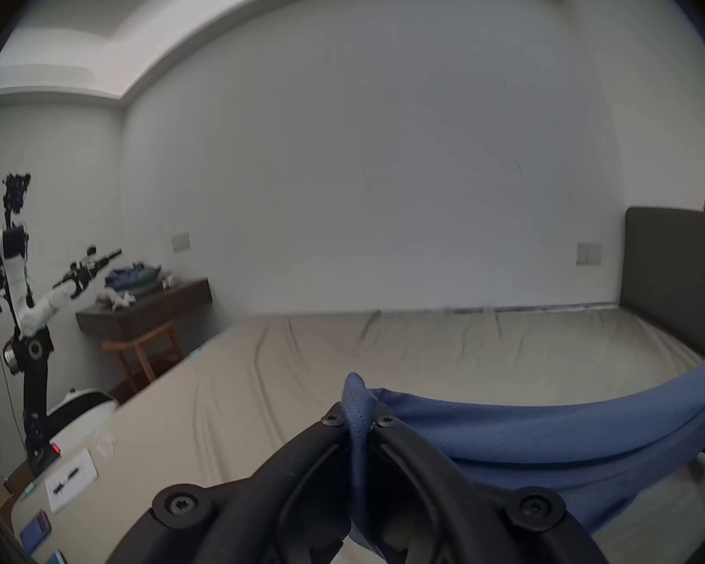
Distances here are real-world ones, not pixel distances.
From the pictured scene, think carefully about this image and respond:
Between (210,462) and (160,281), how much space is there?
1196 millimetres

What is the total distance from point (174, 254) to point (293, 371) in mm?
1221

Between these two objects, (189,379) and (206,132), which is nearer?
(189,379)

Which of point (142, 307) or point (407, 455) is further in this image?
point (142, 307)

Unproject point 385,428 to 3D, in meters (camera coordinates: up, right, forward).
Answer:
(-0.054, 0.012, 0.080)

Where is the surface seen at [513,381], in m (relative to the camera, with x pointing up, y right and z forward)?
(-0.251, 0.412, 0.512)

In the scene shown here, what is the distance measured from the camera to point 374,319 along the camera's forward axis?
1.038m

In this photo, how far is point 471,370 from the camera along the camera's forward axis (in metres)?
0.599

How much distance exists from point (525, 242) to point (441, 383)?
74.0 cm

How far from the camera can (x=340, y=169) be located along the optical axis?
3.255 feet

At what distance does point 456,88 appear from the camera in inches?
31.00

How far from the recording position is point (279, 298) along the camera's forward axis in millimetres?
1215

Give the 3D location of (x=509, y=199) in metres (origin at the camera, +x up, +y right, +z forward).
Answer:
(0.354, 0.647, 0.861)

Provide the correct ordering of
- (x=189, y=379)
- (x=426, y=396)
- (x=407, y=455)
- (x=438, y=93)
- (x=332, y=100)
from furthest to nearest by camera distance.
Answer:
(x=332, y=100) > (x=438, y=93) > (x=189, y=379) > (x=426, y=396) > (x=407, y=455)

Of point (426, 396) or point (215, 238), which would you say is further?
point (215, 238)

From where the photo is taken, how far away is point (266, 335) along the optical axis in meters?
0.986

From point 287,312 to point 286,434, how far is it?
0.810 metres

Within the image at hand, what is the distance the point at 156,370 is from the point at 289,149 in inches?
49.50

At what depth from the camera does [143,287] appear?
104.1cm

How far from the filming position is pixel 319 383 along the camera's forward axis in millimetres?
639

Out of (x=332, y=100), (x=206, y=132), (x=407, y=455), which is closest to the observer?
(x=407, y=455)

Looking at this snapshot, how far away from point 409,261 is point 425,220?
184 mm

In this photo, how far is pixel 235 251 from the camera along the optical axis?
47.50 inches
